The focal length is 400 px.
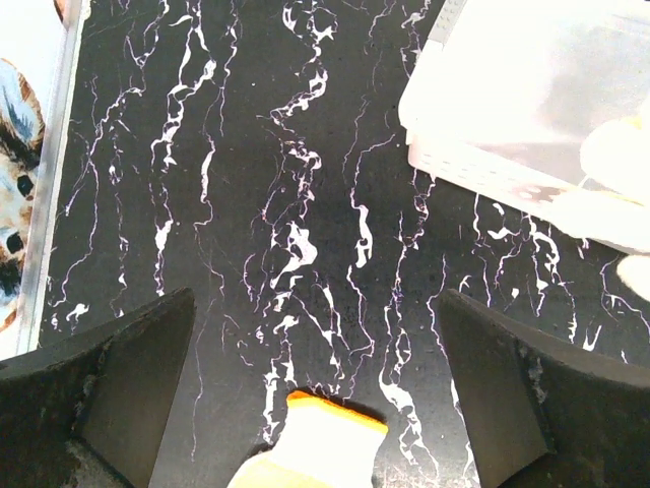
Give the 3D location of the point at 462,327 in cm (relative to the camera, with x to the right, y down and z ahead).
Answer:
(4.6, 2.5, 12.5)

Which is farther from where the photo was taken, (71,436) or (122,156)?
(122,156)

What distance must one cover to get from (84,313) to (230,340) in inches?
5.43

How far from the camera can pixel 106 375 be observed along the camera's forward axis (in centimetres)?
8.9

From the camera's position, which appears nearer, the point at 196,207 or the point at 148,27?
the point at 196,207

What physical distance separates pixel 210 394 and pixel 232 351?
0.040 m

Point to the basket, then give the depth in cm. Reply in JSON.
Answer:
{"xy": [488, 168], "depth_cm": 26.7}

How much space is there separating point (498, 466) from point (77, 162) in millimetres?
416

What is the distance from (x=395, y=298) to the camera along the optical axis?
320 mm

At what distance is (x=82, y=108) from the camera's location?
1.273 feet

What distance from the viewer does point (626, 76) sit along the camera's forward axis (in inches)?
12.57

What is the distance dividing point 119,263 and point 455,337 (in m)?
0.318

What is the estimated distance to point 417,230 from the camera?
0.326 m

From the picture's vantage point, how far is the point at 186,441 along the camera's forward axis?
1.063 ft

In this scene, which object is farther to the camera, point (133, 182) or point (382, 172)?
point (133, 182)

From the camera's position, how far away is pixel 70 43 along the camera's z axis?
0.404 m

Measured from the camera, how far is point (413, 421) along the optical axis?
304 mm

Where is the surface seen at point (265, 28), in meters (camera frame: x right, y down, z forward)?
(-0.049, -0.207, 0.375)
